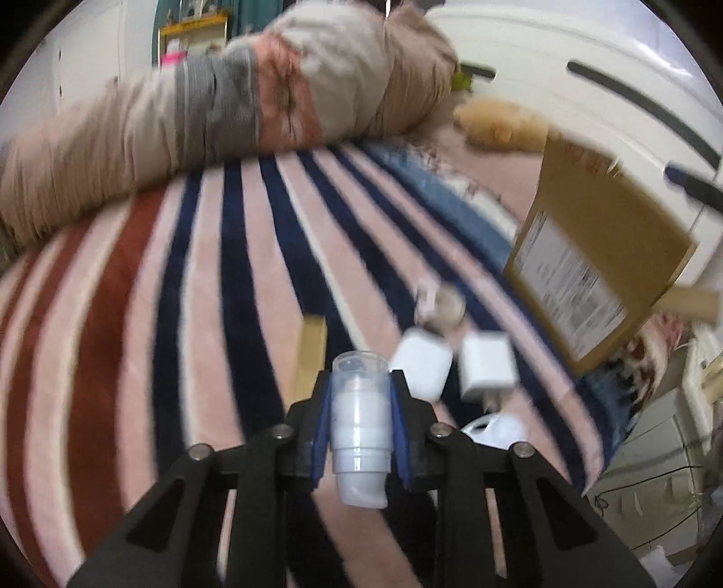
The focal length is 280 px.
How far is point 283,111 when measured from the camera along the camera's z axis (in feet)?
1.324

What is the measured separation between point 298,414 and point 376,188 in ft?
1.254

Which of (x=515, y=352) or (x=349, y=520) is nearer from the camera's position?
(x=349, y=520)

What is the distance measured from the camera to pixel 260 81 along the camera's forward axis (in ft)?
1.117

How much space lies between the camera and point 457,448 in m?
0.068

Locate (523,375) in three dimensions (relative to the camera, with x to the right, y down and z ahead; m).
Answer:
(0.141, 0.060, 0.205)

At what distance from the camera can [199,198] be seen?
34.9cm

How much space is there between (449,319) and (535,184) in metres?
0.318

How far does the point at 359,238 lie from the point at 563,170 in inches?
8.76

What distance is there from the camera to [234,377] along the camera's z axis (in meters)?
0.181

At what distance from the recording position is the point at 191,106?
0.983ft

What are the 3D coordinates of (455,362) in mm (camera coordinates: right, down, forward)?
(76, 45, 210)

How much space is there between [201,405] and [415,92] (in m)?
0.644

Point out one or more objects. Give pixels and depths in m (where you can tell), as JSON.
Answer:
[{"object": "gold bar-shaped box", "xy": [309, 353], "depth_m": 0.189}, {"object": "small white plastic bottle", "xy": [359, 425], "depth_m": 0.091}, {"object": "white charger plug", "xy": [488, 369], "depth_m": 0.182}, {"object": "striped blanket", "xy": [216, 290], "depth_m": 0.233}, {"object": "tape roll", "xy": [445, 308], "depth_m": 0.234}, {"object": "cardboard box", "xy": [601, 272]}]

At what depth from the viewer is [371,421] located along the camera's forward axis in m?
0.093

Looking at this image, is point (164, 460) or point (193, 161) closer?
point (164, 460)

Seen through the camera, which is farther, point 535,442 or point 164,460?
point 535,442

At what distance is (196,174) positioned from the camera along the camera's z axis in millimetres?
406
